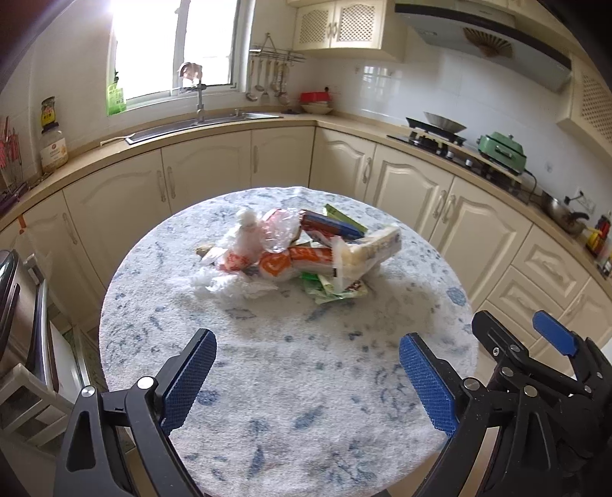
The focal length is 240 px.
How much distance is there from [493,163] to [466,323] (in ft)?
2.907

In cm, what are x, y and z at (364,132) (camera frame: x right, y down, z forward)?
(28.0, -65.9, 99.5)

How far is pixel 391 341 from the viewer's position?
25.7 cm

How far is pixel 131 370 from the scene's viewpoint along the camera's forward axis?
187 mm

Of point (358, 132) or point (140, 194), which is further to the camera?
point (358, 132)

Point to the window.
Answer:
(172, 46)

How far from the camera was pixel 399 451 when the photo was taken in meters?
0.159

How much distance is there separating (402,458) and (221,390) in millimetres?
186

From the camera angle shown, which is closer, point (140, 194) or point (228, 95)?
point (140, 194)

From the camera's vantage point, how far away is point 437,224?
95.2 centimetres

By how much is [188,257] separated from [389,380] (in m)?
0.319

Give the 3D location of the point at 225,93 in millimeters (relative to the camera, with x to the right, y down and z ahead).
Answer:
(-533, -1140, 1168)

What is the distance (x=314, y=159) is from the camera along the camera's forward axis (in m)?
1.293

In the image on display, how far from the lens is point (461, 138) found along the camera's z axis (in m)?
0.880

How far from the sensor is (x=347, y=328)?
10.54 inches

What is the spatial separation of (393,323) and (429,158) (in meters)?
0.881

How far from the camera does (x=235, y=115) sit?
1206 millimetres
